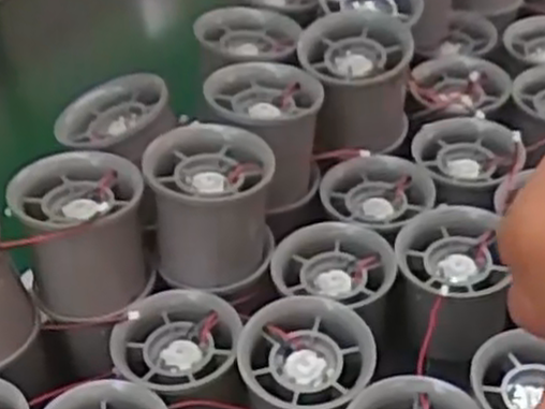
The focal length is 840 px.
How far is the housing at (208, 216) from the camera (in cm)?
37.8
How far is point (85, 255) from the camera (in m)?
0.344
